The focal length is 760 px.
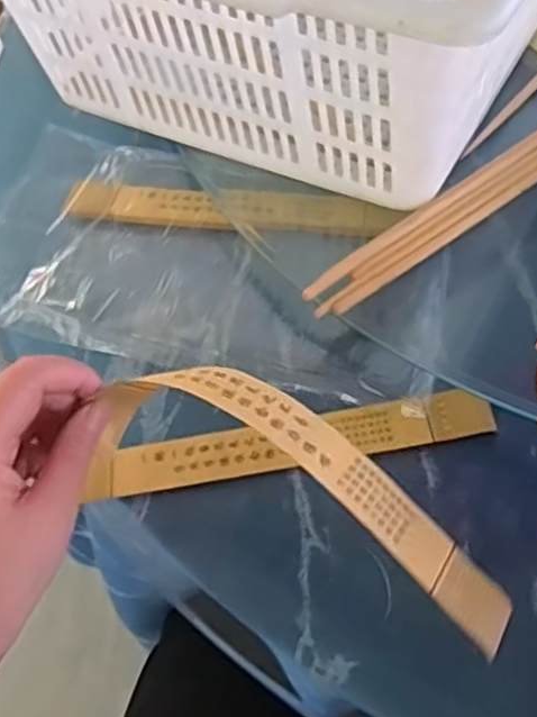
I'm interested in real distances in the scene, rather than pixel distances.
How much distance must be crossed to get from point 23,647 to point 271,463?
0.831 meters

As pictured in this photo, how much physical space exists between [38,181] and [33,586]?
1.125 ft

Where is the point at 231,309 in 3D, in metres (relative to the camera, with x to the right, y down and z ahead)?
(-0.023, -0.033, 0.506)

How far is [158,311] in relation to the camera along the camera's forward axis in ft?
1.674

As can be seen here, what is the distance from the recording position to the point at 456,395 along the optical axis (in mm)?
449

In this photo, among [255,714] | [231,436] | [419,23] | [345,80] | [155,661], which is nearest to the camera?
[419,23]

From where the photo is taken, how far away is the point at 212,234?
53.9 centimetres

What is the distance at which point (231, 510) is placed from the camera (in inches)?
17.39

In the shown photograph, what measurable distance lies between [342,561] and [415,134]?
0.795 ft

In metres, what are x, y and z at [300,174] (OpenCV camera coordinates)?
(0.022, -0.125, 0.510)

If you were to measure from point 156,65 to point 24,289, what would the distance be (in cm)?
17.2

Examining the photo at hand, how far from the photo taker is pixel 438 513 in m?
0.422

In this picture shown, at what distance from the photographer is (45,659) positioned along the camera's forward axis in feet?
3.650

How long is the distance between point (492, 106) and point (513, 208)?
0.306 feet

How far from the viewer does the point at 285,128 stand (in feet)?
1.567

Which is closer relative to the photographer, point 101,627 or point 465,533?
point 465,533

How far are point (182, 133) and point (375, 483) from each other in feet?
1.024

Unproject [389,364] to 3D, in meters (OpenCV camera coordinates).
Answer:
(0.075, 0.003, 0.464)

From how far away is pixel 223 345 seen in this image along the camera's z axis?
0.494 m

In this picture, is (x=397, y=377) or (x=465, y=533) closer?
(x=465, y=533)

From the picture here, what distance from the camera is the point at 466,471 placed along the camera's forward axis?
1.419ft

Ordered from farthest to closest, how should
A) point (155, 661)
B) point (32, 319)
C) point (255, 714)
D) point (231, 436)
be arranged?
1. point (155, 661)
2. point (255, 714)
3. point (32, 319)
4. point (231, 436)

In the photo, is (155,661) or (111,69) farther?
(155,661)
